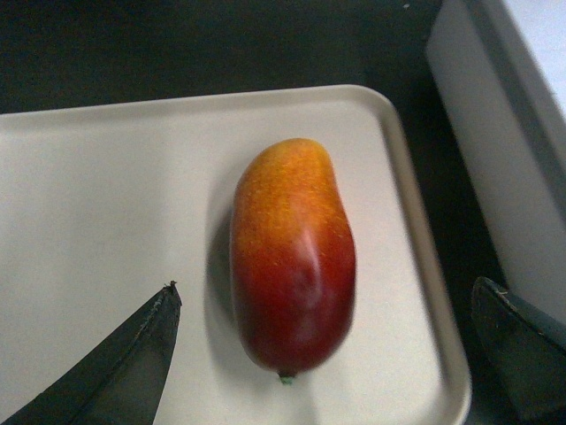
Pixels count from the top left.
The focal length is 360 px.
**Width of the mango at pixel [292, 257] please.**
around 5.5 centimeters

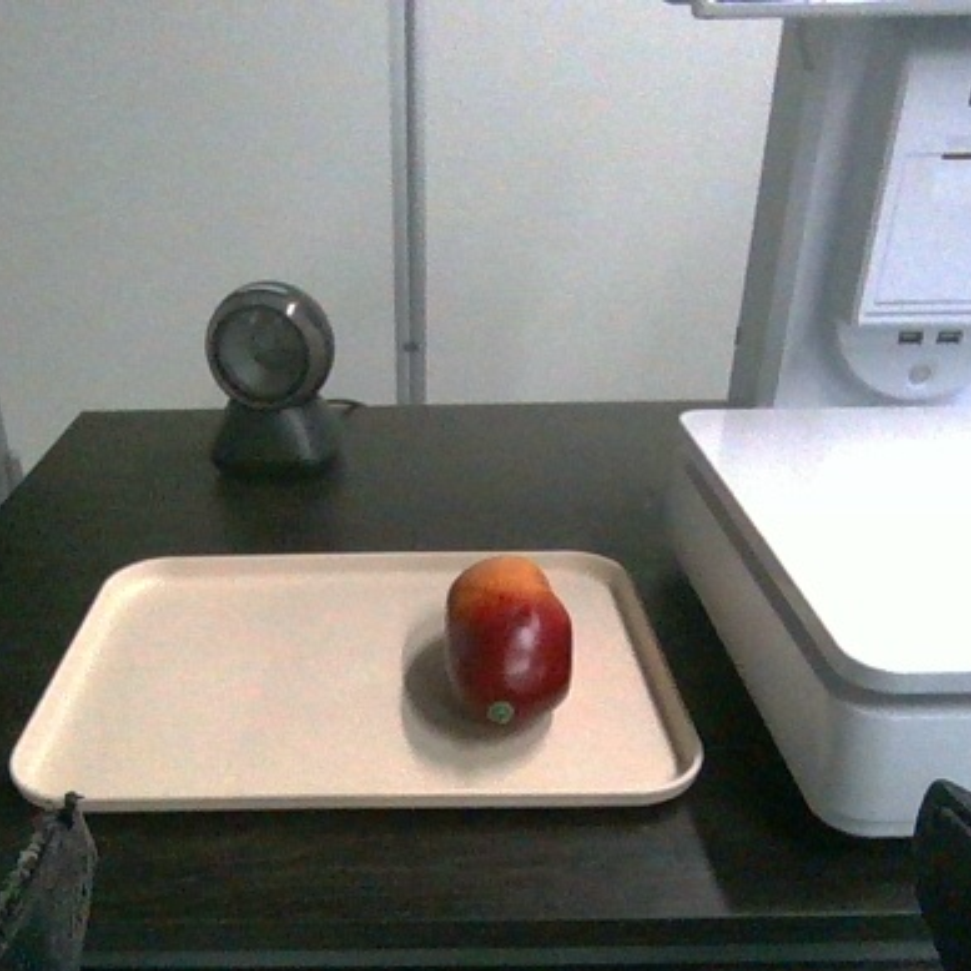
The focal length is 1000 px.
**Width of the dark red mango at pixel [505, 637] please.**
around 5.6 centimeters

